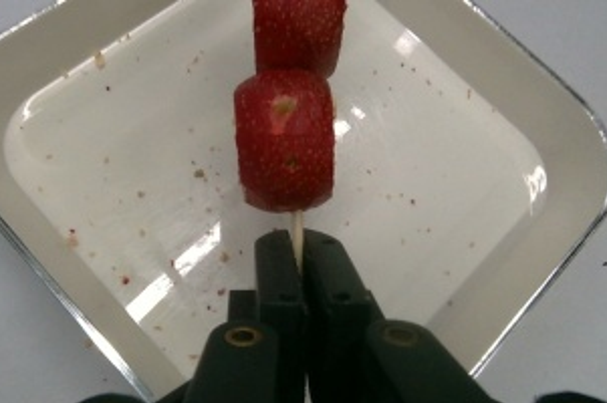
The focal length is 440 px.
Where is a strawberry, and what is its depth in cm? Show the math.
Location: (281, 99)
Endpoints: (281, 72), (289, 211)
Apparent span = √((289 - 281)² + (211 - 72)²) = 139 px
Physical span ≈ 2.7 cm
Depth = focal length · physical span / apparent span = 440 · 2.7 / 139 = 8.5 cm
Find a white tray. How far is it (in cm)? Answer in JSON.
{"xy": [89, 105], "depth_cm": 13.3}
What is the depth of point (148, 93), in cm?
13.6
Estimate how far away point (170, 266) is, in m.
0.122
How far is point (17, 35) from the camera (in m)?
0.120
